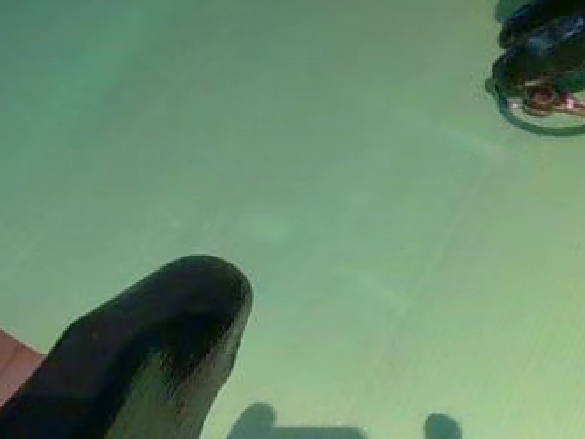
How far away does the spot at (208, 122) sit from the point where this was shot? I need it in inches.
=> 15.2 inches
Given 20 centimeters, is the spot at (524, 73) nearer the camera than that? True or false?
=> False
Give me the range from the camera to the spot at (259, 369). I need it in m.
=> 0.306 meters
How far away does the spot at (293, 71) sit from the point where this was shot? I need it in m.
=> 0.397 meters
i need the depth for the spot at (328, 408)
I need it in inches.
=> 11.5 inches
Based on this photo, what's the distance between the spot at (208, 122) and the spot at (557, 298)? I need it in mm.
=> 201 millimeters
